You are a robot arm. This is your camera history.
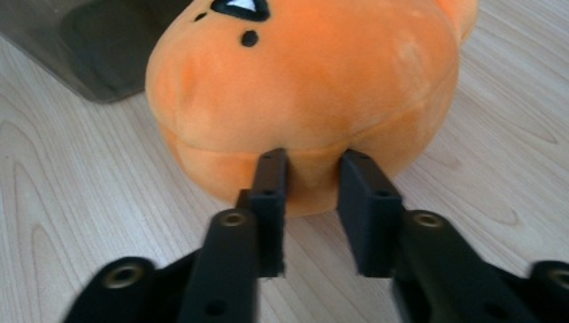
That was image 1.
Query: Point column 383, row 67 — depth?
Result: It's 8.7 centimeters away.
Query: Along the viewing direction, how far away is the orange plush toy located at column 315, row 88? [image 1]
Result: Approximately 8.6 centimeters.
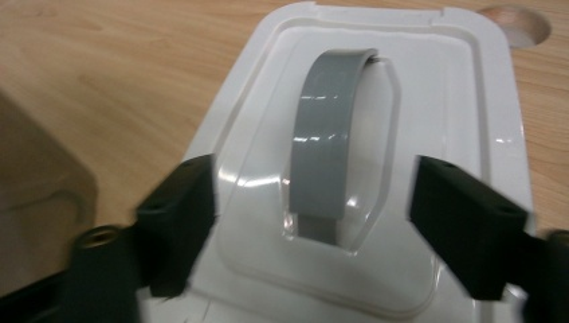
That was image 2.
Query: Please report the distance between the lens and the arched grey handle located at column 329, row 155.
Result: Close to 12.1 centimeters.
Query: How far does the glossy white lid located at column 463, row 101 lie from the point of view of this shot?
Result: 16.2 centimeters, roughly.
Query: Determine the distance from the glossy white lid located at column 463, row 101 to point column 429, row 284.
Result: It comes to 10.2 centimeters.
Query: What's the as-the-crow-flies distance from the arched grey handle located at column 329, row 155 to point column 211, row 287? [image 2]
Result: Estimated: 8.3 centimeters.
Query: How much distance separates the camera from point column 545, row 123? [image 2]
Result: Approximately 15.9 centimeters.
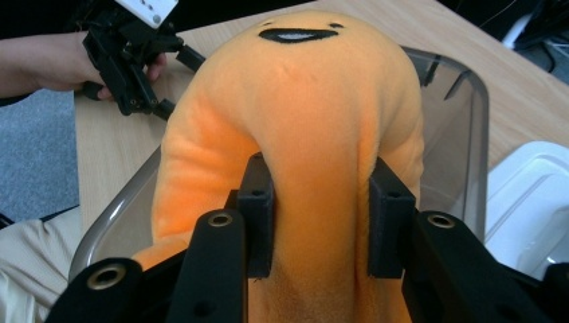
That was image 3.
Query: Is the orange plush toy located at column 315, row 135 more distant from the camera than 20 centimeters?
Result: No
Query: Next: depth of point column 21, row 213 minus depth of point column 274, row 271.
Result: Just about 86.0 centimeters.
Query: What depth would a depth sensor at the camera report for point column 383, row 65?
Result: The depth is 9.0 centimeters.
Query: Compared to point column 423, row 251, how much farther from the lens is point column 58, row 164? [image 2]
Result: My estimate is 5.9 centimeters.
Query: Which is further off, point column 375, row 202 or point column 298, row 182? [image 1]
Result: Point column 298, row 182 lies farther out.
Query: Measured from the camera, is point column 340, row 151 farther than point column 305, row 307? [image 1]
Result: No
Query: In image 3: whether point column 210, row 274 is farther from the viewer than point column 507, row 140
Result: No
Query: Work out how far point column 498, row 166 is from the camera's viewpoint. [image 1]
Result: Depth: 17.5 centimeters.
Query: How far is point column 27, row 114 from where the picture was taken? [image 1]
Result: I'd estimate 20.4 centimeters.
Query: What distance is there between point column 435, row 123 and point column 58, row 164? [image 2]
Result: ~23.3 centimeters
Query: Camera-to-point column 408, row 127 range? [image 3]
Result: 10.3 centimeters from the camera.
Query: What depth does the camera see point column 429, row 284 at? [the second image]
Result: I'd say 12.4 centimeters.
